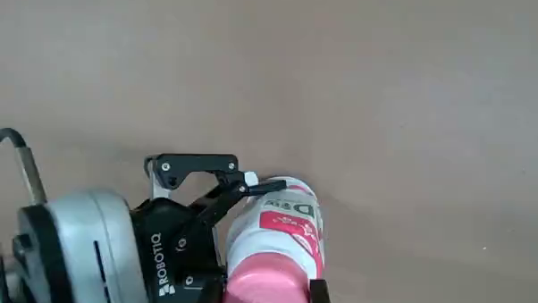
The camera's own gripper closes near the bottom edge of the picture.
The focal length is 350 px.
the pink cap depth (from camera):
14.6 centimeters
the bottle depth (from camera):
17.4 centimeters
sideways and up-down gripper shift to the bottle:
right: 0.2 centimeters, up: 1.7 centimeters
